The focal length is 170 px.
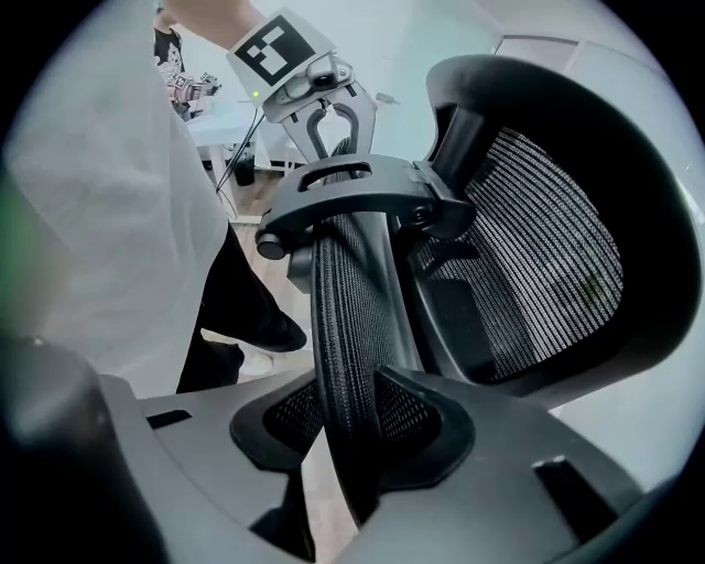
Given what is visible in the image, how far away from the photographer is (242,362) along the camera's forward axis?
63.6cm

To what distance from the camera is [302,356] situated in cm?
77.8

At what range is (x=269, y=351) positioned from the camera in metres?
0.740
